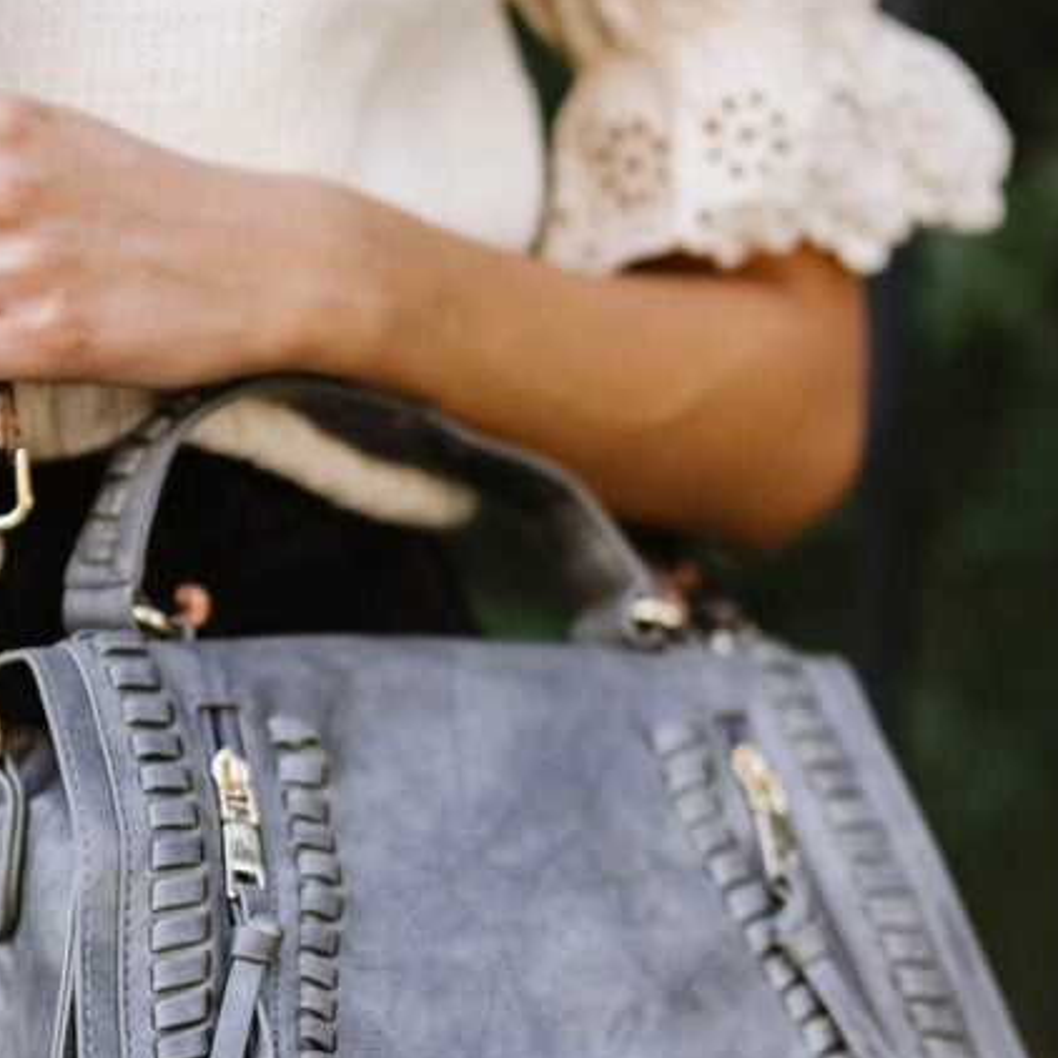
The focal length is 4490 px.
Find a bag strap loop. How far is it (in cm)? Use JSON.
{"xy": [377, 432], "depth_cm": 117.6}
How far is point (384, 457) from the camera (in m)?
1.19
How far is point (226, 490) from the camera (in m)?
1.17
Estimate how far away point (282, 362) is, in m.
1.14
